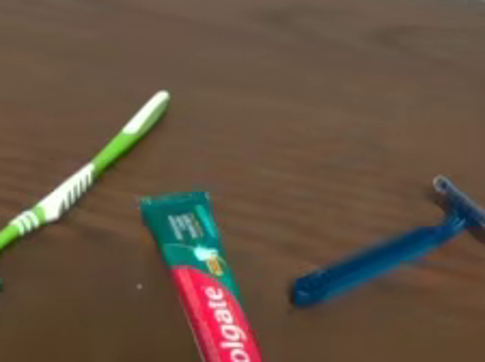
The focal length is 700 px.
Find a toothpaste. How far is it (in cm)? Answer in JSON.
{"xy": [177, 214], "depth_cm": 32.4}
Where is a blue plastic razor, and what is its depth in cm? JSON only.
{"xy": [378, 259], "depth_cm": 32.6}
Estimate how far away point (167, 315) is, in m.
0.291
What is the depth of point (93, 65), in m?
0.441
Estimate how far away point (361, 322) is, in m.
0.301
